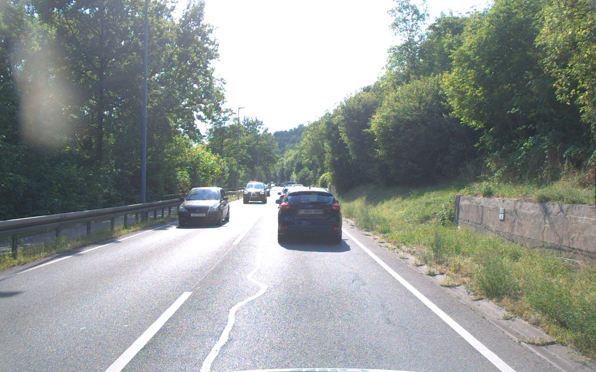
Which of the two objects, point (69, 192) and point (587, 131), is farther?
point (69, 192)

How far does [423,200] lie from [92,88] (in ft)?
67.2

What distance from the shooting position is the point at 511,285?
7.52 metres

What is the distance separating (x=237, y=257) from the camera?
1068 cm

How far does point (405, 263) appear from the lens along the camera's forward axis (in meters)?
10.0

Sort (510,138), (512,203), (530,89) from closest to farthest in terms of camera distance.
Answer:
(512,203), (530,89), (510,138)

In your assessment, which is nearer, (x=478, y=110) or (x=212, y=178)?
(x=478, y=110)

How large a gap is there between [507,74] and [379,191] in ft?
51.0

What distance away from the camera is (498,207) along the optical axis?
11.9 m

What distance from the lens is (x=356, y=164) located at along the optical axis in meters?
43.8

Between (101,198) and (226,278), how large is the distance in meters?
17.5

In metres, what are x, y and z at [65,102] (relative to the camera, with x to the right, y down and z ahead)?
(-13.07, -4.21, 27.57)

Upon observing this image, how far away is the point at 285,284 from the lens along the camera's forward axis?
771cm

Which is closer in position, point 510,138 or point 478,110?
point 478,110

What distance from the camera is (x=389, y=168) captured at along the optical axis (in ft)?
100

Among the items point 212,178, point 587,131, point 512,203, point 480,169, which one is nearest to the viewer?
point 512,203

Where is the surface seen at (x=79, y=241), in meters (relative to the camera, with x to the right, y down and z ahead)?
(-5.83, 1.47, 13.08)

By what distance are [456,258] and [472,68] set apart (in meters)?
10.9

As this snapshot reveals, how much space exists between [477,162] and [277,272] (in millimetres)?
15829

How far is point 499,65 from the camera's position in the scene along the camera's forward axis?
58.4 feet

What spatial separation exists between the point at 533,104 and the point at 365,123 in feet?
63.9

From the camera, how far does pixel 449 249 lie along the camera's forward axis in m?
11.3

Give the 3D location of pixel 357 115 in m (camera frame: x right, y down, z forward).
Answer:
(3.85, -4.54, 35.29)
